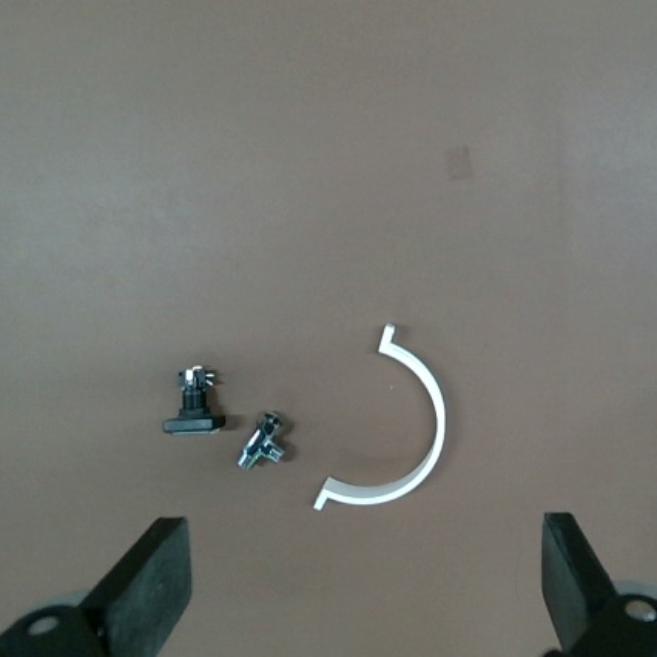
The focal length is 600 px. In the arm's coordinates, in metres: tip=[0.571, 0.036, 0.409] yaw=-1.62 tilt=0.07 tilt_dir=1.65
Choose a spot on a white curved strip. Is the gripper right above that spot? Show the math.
White curved strip: at (335, 489)
Where the gripper would land: (428, 325)
Gap right in the image ~ -0.094 m
Gap up in the image ~ -0.160 m
Image right, in the arm's axes = (cos(yaw), sin(yaw)) = (cos(-1.62), sin(-1.62)) = (-0.049, -0.999)
Image up, in the arm's axes = (-sin(yaw), cos(yaw)) = (0.999, -0.049)
Move = gap right * image right + gap up * image up = -0.094 * (-0.049, -0.999) + (-0.160) * (0.999, -0.049) = (-0.155, 0.102) m
Target = tip + move = (0.571, 0.036) + (-0.155, 0.102) = (0.416, 0.138) m
Distance to move = sqrt((-0.155)**2 + 0.102**2) = 0.186 m
Lined up (within 0.02 m)? 0.186 >= 0.02, so no
